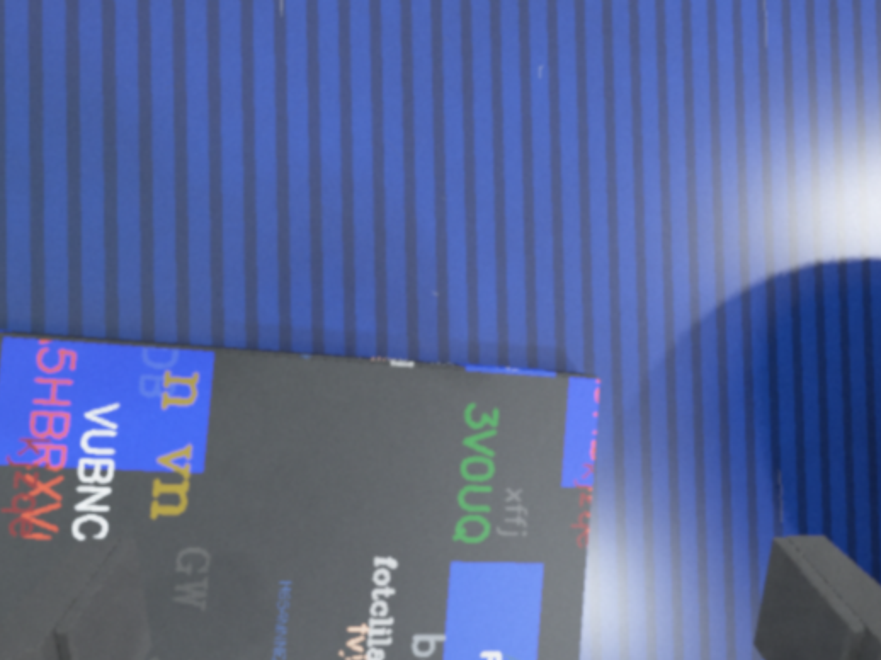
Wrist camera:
How far off is the book from the hand's fingertips? Use centimeters. A rough figure will do.

7

Along the approach axis only, how far from the fingertips to the spot at pixel (196,136)? Use centimeters. A rough figure will do.

9

Is the spot at pixel (677,466) within a radius of 7 cm around the gripper fingertips? Return a boolean.

False

If I'm looking through this camera, how far away is the spot at pixel (107,19)? Use centimeters. A rough figure will do.

16

Shift needed to aim at the spot at pixel (196,136), excluding any forward motion? Use centimeters. A rough figure will do.

left by 7 and up by 7

The gripper must shift which way to line up with the spot at pixel (107,19), left or right?

left

